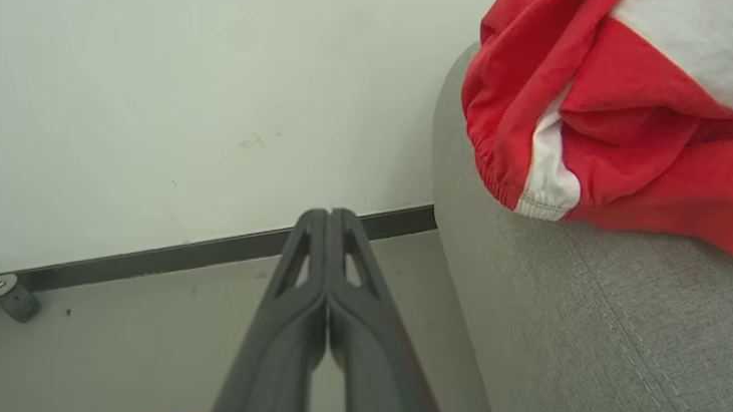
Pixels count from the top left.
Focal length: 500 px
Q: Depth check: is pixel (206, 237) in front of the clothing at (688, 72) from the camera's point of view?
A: nope
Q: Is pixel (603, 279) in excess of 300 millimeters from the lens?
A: nope
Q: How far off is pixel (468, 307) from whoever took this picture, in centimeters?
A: approximately 45.3 centimeters
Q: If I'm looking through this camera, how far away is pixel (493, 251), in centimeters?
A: approximately 36.0 centimeters
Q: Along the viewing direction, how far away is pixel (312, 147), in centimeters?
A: approximately 66.6 centimeters
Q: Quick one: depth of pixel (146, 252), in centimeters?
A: approximately 77.4 centimeters
